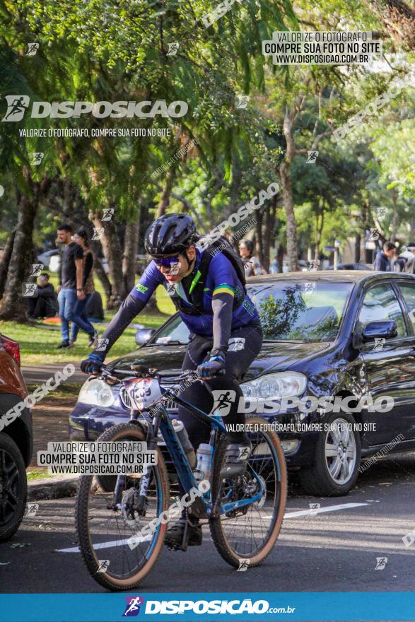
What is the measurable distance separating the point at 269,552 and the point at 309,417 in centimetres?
204

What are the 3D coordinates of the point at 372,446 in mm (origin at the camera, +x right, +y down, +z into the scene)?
(1304, 1072, 8641)

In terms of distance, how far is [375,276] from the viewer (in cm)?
931

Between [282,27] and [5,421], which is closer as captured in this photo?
[5,421]

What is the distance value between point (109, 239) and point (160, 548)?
2531 centimetres

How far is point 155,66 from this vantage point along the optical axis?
41.4ft

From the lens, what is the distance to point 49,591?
5.28m

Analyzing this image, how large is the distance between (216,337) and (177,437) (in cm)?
54

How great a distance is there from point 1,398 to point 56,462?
1167mm

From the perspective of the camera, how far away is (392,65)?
22.4 m

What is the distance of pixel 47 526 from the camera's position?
278 inches

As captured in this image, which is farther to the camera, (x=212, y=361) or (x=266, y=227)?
(x=266, y=227)

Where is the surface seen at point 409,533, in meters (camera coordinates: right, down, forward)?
(1.26, 1.39, 6.82)

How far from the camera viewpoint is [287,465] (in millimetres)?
7922

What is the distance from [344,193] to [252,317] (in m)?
46.4

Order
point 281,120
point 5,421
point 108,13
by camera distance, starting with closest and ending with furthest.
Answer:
point 5,421 < point 108,13 < point 281,120

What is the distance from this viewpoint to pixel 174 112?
1340cm

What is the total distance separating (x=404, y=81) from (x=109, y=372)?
1907cm

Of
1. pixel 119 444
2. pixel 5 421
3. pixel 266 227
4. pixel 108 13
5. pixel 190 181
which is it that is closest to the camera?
pixel 119 444

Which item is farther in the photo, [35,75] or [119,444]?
[35,75]

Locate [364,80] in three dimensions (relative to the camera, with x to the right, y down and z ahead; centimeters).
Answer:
(349, -514, 2428)

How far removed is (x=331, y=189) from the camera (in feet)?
166

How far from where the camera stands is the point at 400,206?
6009cm
